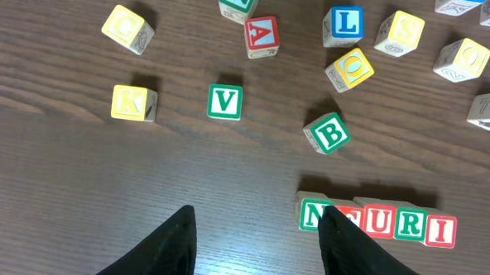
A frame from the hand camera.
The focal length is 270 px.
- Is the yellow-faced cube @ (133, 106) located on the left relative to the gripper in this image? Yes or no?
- yes
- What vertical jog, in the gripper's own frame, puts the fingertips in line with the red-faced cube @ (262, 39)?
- up: 1.4 inches
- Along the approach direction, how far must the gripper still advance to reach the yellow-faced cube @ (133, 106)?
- about 6.0 inches
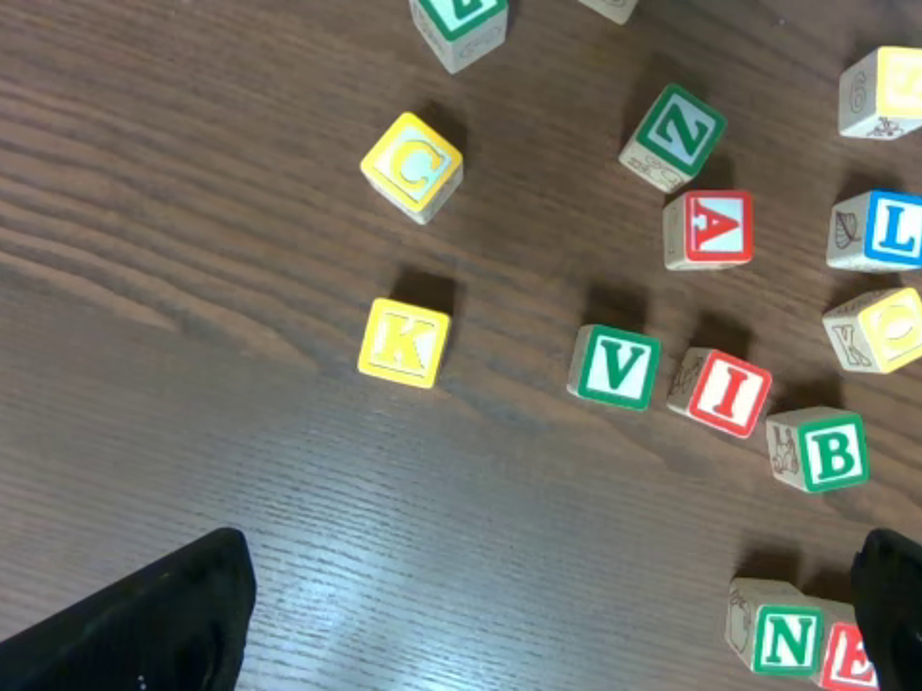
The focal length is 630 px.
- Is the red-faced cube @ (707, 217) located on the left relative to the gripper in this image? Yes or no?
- no
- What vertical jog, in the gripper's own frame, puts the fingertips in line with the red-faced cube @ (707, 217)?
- up: 0.3 inches
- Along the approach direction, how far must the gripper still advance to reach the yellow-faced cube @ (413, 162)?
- about 7.0 inches
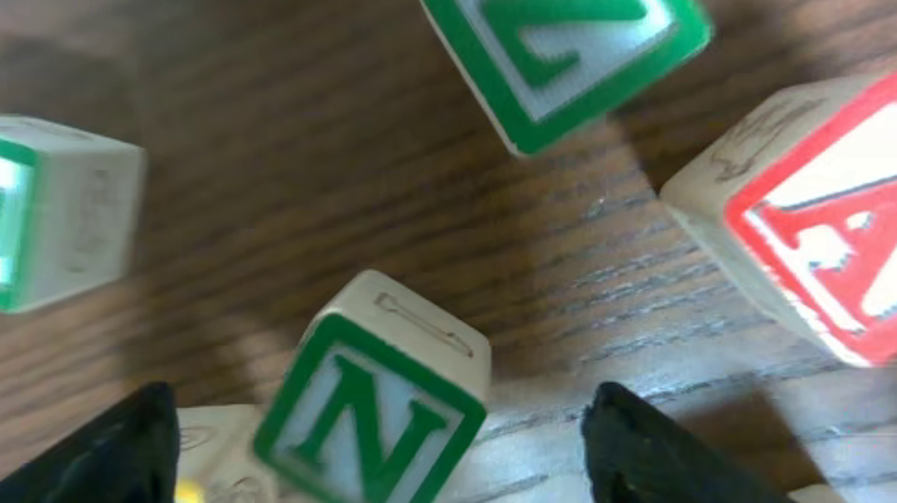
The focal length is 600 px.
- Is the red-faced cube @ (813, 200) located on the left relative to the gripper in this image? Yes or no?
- no
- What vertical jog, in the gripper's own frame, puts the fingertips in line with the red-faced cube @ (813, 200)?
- up: 1.5 inches
